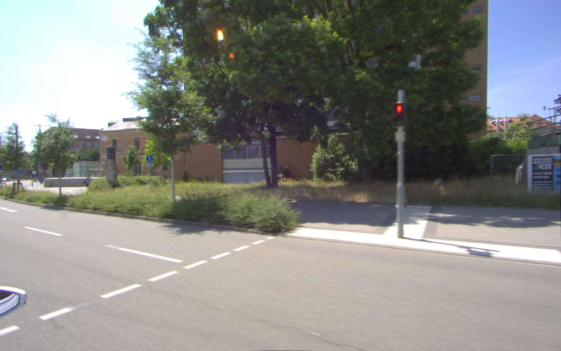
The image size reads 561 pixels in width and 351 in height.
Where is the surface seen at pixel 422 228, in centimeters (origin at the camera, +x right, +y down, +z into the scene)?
(407, 129, 821)

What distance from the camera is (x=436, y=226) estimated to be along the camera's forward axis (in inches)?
327

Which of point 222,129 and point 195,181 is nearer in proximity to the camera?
point 222,129

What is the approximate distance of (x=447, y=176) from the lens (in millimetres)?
21154

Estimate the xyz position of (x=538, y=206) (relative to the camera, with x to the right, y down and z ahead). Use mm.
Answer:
(9371, 882, 10438)

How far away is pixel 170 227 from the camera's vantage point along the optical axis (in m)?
9.43

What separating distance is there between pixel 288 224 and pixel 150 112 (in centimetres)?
671

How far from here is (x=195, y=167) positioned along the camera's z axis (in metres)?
32.8

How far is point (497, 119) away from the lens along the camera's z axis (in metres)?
14.4

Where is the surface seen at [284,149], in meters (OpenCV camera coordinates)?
(0.36, -3.17, 29.98)

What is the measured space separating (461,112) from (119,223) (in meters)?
17.0

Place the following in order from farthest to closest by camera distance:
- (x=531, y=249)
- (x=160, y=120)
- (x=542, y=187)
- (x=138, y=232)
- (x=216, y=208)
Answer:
(x=542, y=187)
(x=160, y=120)
(x=216, y=208)
(x=138, y=232)
(x=531, y=249)

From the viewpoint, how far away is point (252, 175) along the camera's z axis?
3118 cm

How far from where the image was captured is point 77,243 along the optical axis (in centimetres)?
704

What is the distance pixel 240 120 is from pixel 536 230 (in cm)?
1525

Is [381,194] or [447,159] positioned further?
[447,159]

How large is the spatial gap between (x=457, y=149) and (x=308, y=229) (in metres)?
17.3

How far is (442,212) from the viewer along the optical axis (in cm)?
1034

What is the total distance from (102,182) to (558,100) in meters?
52.8

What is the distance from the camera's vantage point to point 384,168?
21.9 meters

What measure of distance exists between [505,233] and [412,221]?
2315 millimetres

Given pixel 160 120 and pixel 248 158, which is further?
pixel 248 158

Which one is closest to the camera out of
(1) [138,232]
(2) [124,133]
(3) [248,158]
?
(1) [138,232]
